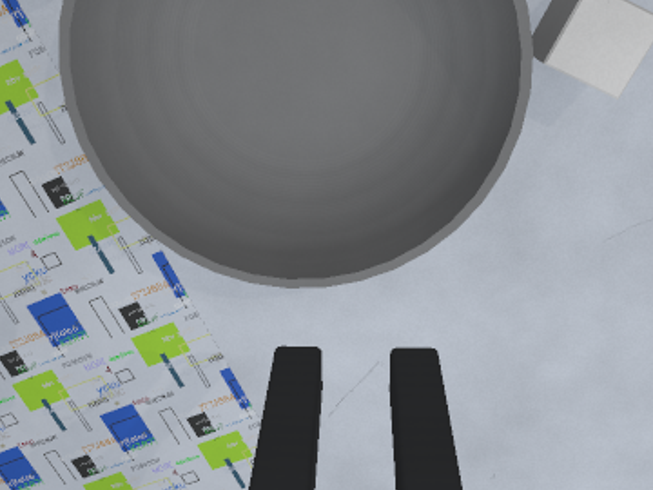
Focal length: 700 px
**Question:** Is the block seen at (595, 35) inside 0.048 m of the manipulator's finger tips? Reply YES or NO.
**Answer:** NO

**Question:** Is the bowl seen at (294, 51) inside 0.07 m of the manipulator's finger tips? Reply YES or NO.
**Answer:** NO

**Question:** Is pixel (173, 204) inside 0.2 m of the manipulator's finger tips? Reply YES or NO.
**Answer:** YES

